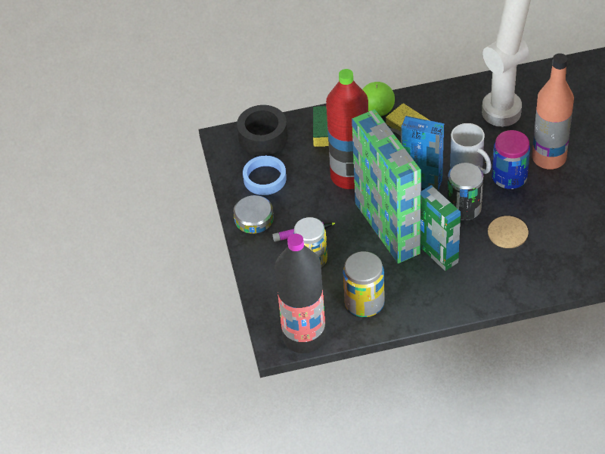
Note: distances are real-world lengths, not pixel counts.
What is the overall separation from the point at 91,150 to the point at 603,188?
1633 mm

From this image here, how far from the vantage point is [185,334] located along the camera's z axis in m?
3.843

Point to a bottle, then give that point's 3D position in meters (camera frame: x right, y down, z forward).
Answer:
(300,296), at (-0.004, 0.134, 2.854)

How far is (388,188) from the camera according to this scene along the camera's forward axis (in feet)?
9.823

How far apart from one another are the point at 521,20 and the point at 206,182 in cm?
131.3

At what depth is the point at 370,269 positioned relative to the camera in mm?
2970

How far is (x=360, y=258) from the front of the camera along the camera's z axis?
2.989 m

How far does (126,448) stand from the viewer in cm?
363.6

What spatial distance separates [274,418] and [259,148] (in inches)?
28.74

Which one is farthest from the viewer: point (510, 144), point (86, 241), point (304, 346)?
point (86, 241)

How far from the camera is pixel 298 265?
2807mm

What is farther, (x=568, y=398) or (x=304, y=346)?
(x=568, y=398)

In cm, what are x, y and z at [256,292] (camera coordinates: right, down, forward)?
(-9.5, 13.6, 310.5)

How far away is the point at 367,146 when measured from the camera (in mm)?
3009

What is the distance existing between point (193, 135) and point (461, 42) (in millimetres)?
858

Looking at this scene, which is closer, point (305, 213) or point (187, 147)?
point (305, 213)

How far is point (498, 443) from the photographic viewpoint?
141.34 inches

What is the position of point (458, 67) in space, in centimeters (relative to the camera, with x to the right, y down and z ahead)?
(46.1, -47.0, 439.9)
